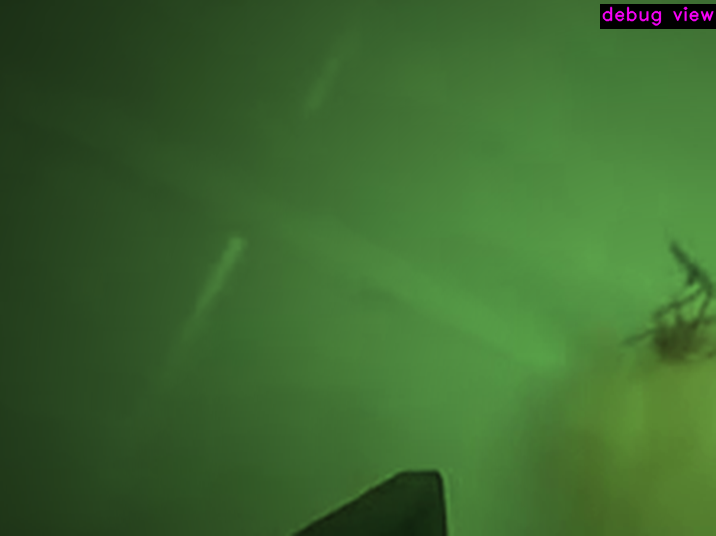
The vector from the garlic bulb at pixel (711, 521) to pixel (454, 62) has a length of 8.1cm.
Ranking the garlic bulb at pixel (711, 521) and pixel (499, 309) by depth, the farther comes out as pixel (499, 309).
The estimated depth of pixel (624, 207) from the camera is 15.9cm.
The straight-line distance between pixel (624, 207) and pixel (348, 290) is 4.4cm.
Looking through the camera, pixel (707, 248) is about 15.8cm away.
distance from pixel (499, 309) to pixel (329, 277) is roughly 2.5cm
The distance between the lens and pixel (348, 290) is 15.3cm.
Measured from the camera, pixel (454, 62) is 16.1cm away.
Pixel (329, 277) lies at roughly 15.4cm from the camera.
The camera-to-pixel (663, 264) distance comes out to 15.7cm.
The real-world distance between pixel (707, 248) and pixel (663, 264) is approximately 0.8cm.
